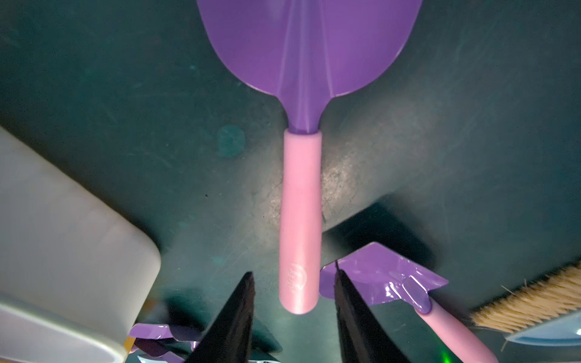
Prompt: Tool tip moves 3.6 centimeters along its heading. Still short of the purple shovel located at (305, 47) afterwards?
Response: Nope

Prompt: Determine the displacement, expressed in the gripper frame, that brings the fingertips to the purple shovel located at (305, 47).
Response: 0.5 centimeters to the right, then 9.3 centimeters up, then 2.5 centimeters forward

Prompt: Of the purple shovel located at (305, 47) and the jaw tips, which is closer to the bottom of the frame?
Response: The jaw tips

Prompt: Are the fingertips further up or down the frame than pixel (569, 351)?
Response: Up

